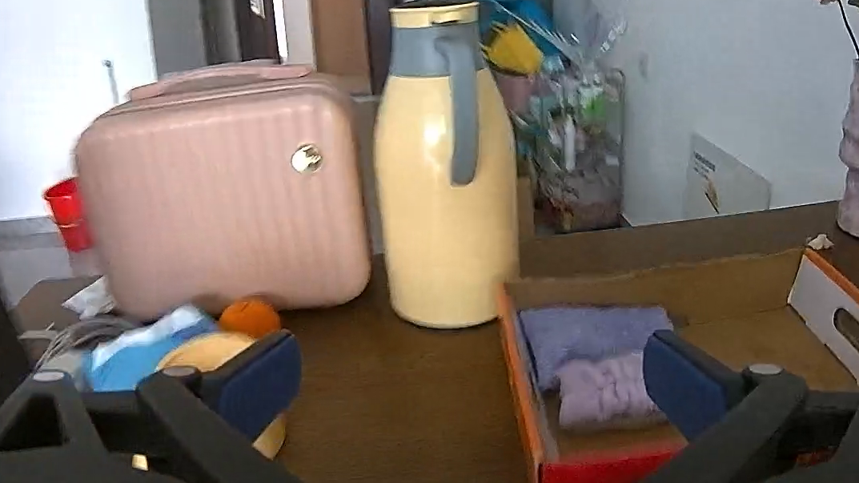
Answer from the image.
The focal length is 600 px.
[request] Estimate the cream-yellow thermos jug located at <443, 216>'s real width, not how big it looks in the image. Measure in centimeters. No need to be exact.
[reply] That'd be about 13 cm.
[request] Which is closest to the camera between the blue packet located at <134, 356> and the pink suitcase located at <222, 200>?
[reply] Closer: the blue packet
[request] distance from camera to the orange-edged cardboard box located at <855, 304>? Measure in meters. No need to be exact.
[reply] Looks like 0.46 m.
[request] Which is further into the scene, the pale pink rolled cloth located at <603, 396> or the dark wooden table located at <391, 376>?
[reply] The dark wooden table, by depth.
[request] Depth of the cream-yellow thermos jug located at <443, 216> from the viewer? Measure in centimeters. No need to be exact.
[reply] Close to 55 cm.
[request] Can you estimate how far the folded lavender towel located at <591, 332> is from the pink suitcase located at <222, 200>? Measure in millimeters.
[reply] The distance is about 367 mm.
